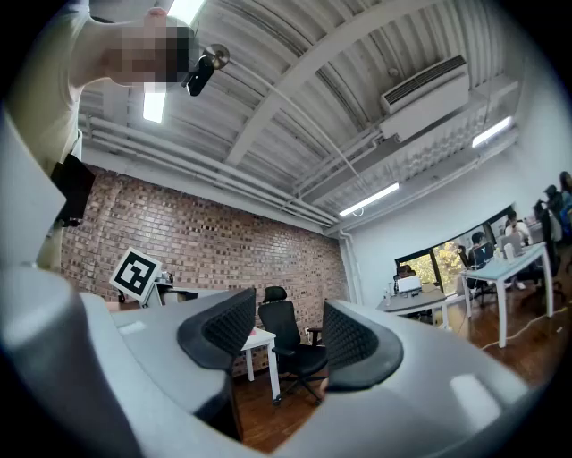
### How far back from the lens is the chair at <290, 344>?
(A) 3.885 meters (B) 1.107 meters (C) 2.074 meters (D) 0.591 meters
(B) 1.107 meters

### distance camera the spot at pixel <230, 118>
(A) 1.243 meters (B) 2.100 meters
(A) 1.243 meters

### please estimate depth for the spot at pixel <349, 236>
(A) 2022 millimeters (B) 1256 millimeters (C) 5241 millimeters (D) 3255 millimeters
(D) 3255 millimeters

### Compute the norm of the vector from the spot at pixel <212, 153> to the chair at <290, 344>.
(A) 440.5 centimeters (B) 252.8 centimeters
(B) 252.8 centimeters

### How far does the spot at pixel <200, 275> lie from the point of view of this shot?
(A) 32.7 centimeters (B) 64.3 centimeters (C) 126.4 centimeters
(C) 126.4 centimeters

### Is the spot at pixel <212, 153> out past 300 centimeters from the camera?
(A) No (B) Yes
(A) No

